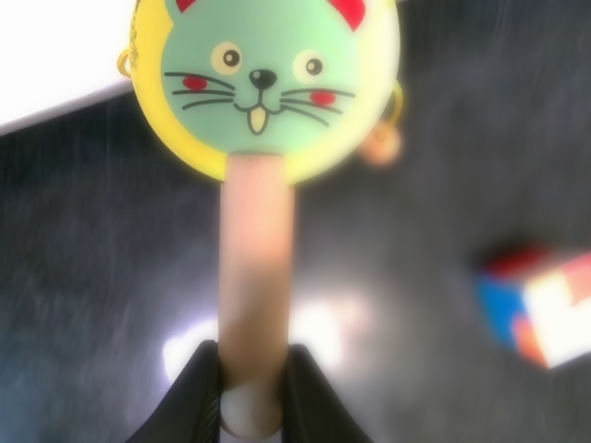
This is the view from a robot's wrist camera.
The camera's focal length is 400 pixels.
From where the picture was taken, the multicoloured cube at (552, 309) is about 26.5 cm away.
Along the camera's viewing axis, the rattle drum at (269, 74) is 7.4 cm out.
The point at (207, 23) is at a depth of 7.3 cm.
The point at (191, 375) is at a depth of 7.7 cm.
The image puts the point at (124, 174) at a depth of 26.4 cm.
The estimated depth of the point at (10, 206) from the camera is 25.2 cm.
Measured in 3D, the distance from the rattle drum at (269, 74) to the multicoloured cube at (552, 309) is 26.4 cm.
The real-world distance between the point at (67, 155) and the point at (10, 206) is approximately 5.1 cm.
